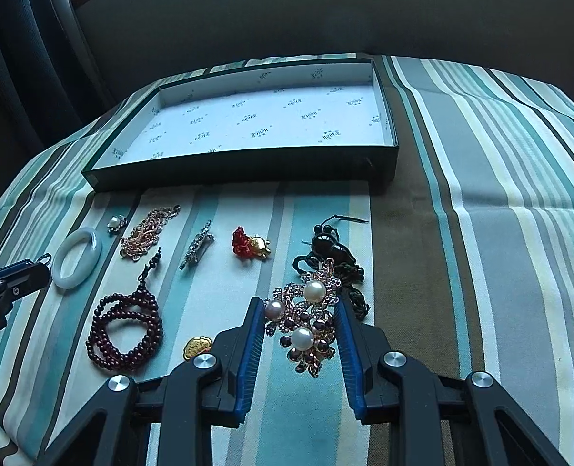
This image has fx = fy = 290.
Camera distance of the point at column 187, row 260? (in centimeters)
20.4 centimetres.
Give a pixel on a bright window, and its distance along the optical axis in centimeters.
Not in the image.
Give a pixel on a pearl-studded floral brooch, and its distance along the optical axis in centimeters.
column 306, row 323, 11.8 centimetres
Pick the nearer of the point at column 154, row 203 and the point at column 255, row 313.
The point at column 255, row 313.
